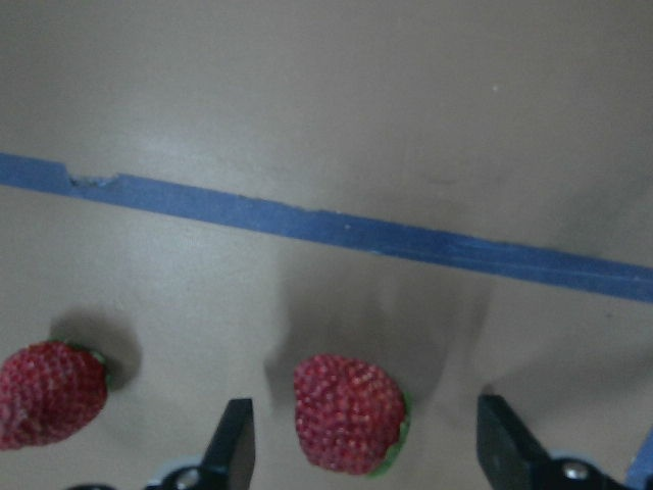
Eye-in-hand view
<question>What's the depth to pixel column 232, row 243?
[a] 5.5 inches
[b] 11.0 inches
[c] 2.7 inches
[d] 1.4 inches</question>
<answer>[a]</answer>
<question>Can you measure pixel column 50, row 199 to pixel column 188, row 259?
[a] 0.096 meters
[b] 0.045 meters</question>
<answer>[b]</answer>
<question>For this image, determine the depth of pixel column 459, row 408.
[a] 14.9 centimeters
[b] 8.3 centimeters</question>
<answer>[a]</answer>
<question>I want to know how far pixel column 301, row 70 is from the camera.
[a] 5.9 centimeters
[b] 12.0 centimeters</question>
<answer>[b]</answer>
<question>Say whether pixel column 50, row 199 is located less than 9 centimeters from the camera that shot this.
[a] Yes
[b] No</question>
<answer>[b]</answer>
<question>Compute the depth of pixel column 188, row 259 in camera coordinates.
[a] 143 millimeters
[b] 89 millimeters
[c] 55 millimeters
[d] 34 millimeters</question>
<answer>[a]</answer>
